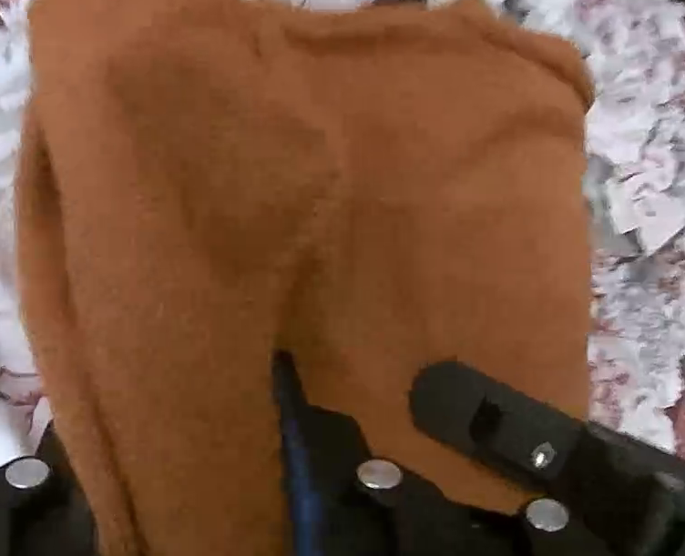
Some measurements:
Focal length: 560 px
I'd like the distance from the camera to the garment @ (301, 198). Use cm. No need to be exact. 11 cm
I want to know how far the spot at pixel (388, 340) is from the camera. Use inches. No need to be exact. 5 in
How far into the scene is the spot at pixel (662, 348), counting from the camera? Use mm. 328 mm
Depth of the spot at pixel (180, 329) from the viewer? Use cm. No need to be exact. 9 cm
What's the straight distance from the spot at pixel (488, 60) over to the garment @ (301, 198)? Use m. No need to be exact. 0.07 m
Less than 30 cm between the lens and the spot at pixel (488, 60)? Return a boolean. true
